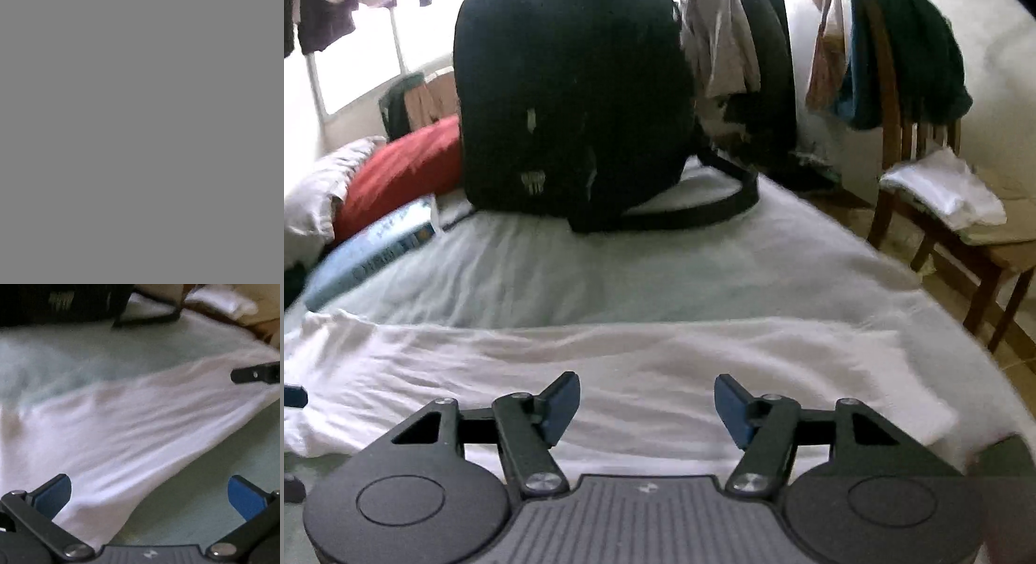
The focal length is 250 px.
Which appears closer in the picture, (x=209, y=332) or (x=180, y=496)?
(x=180, y=496)

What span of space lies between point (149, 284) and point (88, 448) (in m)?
1.67

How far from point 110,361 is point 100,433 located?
0.424ft

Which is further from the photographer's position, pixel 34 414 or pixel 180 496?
pixel 34 414

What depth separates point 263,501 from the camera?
96mm

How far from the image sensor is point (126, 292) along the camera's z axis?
416 mm

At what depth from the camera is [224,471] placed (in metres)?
0.20

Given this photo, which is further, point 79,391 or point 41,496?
point 79,391

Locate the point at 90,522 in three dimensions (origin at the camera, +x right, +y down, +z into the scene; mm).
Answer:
(-33, 65, 152)

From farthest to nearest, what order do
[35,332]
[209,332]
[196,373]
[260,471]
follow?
[209,332] > [35,332] > [196,373] > [260,471]

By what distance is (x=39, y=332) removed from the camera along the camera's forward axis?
1.163 feet

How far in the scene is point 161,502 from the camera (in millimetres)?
173

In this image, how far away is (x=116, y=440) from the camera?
21.0cm

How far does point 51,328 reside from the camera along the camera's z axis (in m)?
0.37

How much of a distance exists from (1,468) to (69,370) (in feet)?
0.51

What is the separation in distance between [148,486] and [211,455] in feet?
0.22

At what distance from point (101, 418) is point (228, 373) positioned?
19.2 centimetres

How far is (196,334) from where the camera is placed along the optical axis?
1.324ft

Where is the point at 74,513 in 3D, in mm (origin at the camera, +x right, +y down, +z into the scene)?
(-44, 59, 154)

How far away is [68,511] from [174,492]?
3.11 inches

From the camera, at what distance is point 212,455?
0.21 metres

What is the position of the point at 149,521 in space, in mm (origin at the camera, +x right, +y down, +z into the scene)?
(6, 67, 161)

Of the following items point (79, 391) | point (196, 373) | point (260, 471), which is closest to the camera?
point (260, 471)
